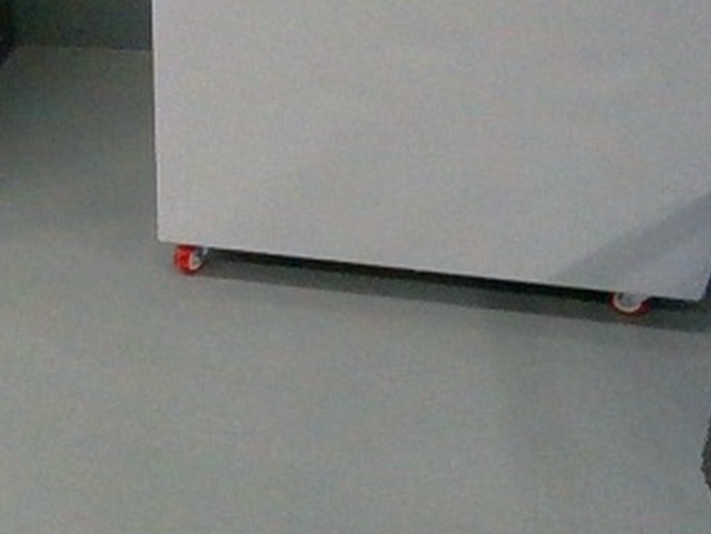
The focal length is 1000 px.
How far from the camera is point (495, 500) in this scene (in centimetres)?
79.8

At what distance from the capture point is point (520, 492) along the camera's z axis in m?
0.808

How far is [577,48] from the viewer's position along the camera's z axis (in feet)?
2.670

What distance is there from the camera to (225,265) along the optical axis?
1004 millimetres

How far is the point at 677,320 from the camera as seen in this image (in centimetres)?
102.3

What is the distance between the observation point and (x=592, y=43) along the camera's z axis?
81.0 cm

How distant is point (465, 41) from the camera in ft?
2.665

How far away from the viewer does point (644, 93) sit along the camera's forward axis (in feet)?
2.735

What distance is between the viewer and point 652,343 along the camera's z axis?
988mm
